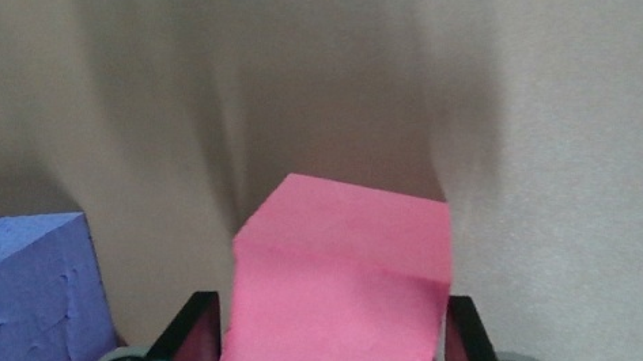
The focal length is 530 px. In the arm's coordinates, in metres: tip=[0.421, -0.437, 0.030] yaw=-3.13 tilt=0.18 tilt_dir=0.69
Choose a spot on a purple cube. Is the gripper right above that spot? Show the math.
Purple cube: at (15, 307)
Spot straight below the gripper: (332, 333)
Offset right in the picture: about -0.110 m
Offset up in the picture: about 0.002 m
Picture right, in the arm's axes = (cos(yaw), sin(yaw)) = (cos(-3.13), sin(-3.13)) = (-1.000, -0.012)
Picture up, in the arm's axes = (-sin(yaw), cos(yaw)) = (0.012, -1.000)
Move = offset right * picture right + offset up * picture up = -0.110 * (-1.000, -0.012) + 0.002 * (0.012, -1.000) = (0.110, -0.001) m
Target = tip + move = (0.421, -0.437) + (0.110, -0.001) = (0.531, -0.438) m
Length of the move = sqrt(0.110^2 + (-0.001)^2) = 0.110 m
Lined up (within 0.02 m)? 0.110 >= 0.02, so no
